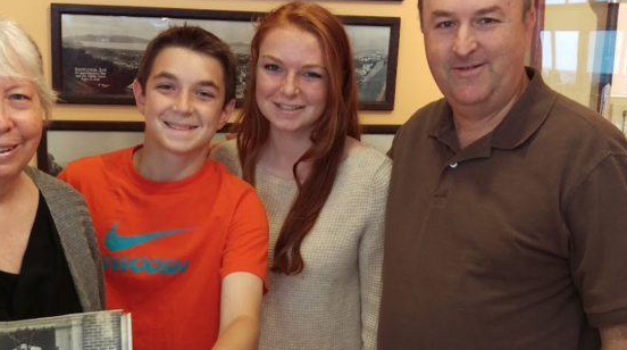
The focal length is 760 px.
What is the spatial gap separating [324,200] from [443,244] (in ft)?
1.20

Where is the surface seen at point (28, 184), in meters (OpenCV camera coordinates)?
(-0.61, 0.02, 1.62)

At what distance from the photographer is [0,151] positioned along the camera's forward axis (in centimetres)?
143

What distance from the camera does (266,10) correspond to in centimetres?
288

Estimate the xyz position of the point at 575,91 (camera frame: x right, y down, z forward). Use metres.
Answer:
(1.04, -0.33, 3.11)

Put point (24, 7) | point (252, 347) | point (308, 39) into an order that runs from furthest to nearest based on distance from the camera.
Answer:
point (24, 7)
point (308, 39)
point (252, 347)

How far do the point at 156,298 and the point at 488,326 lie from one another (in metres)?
0.79

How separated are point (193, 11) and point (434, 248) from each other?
4.67ft

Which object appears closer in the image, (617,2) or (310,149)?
(310,149)

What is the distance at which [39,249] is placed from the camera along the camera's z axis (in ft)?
4.99

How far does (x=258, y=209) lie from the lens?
6.24ft

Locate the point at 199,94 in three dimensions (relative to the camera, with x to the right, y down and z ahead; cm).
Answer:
(-28, -19, 186)

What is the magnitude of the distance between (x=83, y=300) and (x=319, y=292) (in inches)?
26.5

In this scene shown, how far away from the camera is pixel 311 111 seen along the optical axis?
204 centimetres

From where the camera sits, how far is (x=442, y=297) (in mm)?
1808

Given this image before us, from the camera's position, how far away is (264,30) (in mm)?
2086

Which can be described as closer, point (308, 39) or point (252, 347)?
point (252, 347)

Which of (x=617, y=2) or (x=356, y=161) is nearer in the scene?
(x=356, y=161)

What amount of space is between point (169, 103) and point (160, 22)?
1.03 metres

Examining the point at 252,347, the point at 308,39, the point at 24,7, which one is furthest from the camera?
the point at 24,7

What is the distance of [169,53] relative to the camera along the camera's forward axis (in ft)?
6.12

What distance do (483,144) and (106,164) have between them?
3.09 ft

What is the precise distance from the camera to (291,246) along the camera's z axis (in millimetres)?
1998
